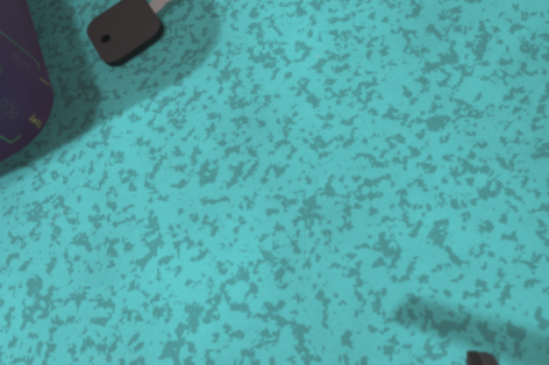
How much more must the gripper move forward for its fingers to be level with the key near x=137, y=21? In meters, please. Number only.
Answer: 0.123
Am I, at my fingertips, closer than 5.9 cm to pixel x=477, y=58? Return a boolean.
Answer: False
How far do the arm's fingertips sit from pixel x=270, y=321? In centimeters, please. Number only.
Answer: 5.0
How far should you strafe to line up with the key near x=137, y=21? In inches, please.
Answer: 2.2 left
